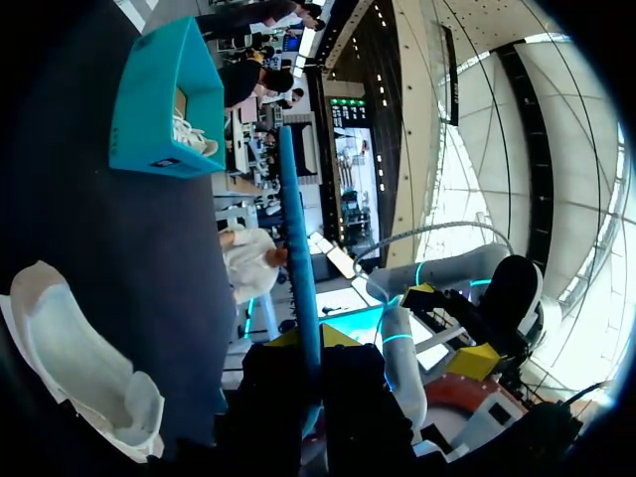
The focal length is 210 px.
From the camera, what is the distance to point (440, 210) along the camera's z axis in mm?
5240

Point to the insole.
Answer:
(299, 268)

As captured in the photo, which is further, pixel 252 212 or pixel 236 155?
pixel 252 212

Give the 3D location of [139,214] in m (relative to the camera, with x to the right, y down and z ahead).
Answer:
(-0.348, -0.058, 0.305)

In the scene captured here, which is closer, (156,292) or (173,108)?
(173,108)

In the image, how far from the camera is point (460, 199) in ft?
15.264

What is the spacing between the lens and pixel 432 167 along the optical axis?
5.079 meters

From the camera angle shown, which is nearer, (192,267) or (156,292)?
(156,292)

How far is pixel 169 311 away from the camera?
375mm

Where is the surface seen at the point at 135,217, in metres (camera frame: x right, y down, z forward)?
(-0.345, -0.051, 0.291)

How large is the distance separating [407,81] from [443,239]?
462.0cm

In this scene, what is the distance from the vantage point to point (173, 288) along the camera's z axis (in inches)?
16.44

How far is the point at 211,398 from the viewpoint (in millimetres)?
424

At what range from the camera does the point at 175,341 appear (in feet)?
1.194

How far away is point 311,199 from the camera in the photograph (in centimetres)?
744.5

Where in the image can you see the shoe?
[80, 367]

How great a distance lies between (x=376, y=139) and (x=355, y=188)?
193.2cm

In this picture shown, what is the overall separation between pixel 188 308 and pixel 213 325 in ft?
0.612

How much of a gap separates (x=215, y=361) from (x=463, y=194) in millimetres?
6114
